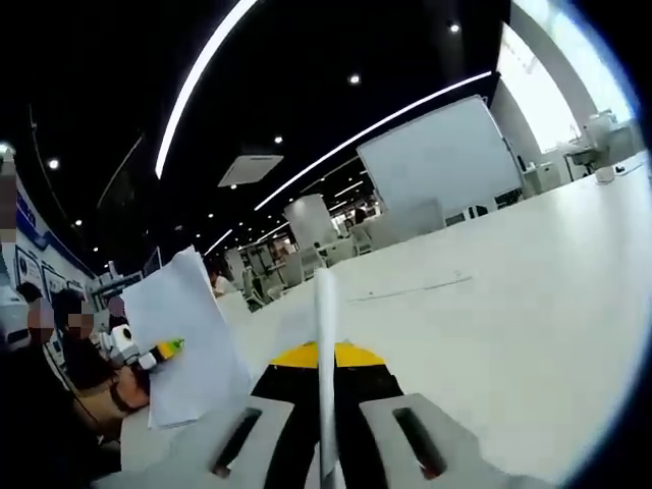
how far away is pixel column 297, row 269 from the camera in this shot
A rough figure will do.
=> ~2.71m
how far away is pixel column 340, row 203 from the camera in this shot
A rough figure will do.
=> ~5.02m
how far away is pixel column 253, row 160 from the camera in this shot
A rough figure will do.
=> ~3.13m
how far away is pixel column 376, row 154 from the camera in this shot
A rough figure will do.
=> ~1.21m
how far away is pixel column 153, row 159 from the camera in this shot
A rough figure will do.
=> ~1.98m
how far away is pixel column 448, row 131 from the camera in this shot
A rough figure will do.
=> ~0.97m
